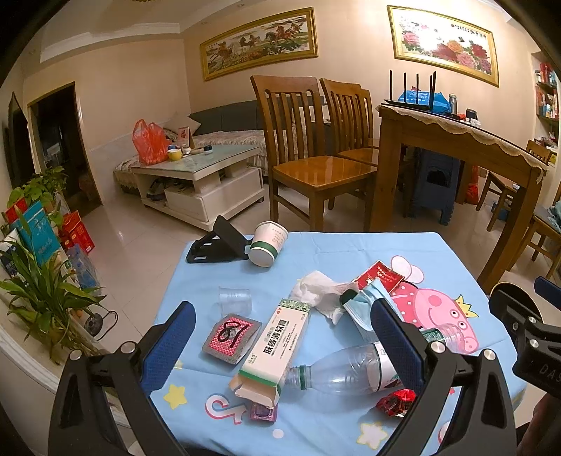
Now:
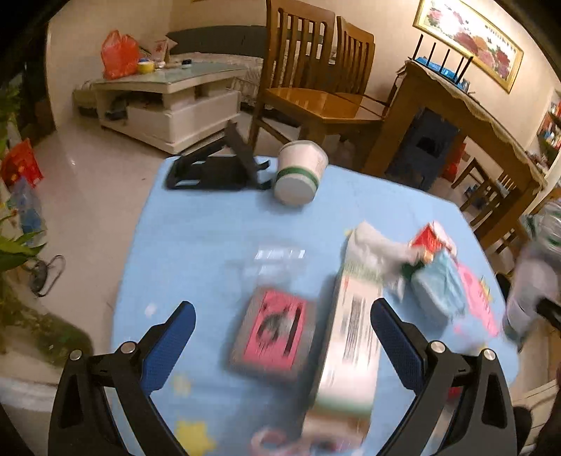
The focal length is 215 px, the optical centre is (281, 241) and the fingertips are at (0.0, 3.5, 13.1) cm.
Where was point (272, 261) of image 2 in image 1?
[239, 301]
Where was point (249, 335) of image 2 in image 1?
[213, 337]
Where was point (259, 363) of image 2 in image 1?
[215, 352]
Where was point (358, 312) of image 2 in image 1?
[282, 327]
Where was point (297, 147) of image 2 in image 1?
[262, 227]
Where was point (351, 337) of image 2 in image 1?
[272, 340]
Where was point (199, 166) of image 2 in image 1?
[207, 246]
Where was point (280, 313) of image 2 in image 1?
[232, 327]
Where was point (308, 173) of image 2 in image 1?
[267, 244]
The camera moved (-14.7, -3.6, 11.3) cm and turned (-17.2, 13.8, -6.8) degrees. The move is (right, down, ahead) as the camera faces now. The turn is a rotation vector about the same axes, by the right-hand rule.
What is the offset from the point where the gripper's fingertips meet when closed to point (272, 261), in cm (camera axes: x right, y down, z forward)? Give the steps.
In image 1: (239, 301)
Lens distortion: small
Corrected for the turn = (239, 301) rotated by (17.2, -13.8, 6.8) degrees = (180, 228)
Disparity in x = 180 − 272 = -92 px
Pixels from centre = 180 − 281 = -101 px
Depth = (focal length × move right − pixels from centre × move ahead) ÷ disparity = (215 × (-14.7) − (-101) × 11.3) ÷ (-92) = (-3160.5 − (-1141.3)) ÷ (-92) = -2019.2 ÷ (-92) = 21.9 cm
Right of the camera = (x − centre x) × depth ÷ focal length = (272 − 281) × 21.9 ÷ 215 = -0.9 cm
Down from the camera = (y − centre y) × depth ÷ focal length = (261 − 241) × 21.9 ÷ 215 = 2.0 cm
From the fingertips = (right, down, depth) − fingertips = (-0.9, 2.0, 21.9) − (0.0, 3.5, 13.1) = (-0.9, -1.5, 8.8) cm
Between the fingers? no
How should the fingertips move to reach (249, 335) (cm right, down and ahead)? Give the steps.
In image 1: (213, 337)
Lens distortion: too large to triangulate
Depth by eye ≈ 15.2 cm
Right of the camera ≈ -2.4 cm
Down from the camera ≈ 7.1 cm
From the fingertips = (right, down, depth) − fingertips = (-2.4, 7.1, 15.2) − (0.0, 3.5, 13.1) = (-2.4, 3.6, 2.1) cm
Between the fingers? no
